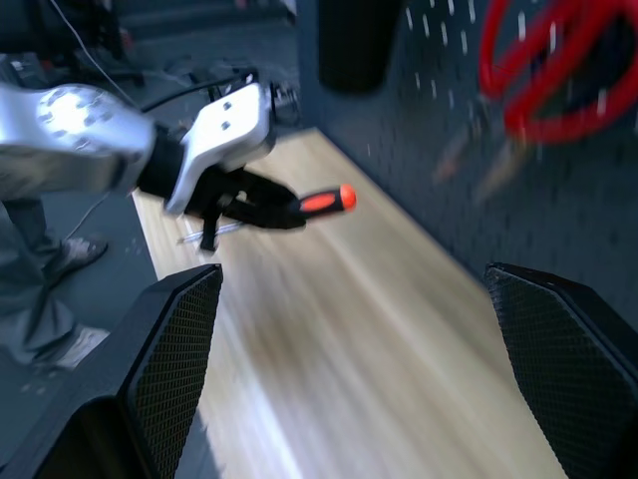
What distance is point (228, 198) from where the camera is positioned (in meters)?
0.30

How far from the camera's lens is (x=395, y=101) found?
1.398ft

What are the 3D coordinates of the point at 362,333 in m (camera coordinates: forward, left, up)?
(0.360, -0.044, -0.089)

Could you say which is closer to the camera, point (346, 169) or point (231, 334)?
point (231, 334)

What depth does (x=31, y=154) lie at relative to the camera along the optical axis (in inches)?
8.76

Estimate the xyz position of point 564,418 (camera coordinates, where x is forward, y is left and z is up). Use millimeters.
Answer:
(72, -47, -34)

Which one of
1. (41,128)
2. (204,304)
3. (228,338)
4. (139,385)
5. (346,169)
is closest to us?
(139,385)

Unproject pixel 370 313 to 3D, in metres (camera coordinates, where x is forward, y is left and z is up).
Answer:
(0.377, -0.054, -0.074)

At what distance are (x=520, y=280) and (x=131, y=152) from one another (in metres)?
0.24

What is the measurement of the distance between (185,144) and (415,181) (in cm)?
26.7

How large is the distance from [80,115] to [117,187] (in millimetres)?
51

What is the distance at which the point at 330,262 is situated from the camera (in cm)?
42.4

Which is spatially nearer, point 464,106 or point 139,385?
point 139,385

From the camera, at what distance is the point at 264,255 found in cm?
43.1

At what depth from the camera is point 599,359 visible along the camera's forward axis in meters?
0.06

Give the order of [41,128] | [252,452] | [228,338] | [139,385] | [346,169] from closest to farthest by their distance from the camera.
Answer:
[139,385] < [41,128] < [252,452] < [228,338] < [346,169]

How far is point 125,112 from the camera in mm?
263

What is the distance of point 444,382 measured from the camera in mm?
326

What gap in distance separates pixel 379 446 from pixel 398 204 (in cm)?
29.3

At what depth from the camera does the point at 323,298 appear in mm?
389

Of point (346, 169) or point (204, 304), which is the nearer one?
point (204, 304)

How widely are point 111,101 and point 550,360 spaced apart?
28.2 centimetres

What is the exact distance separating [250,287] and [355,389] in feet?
0.48
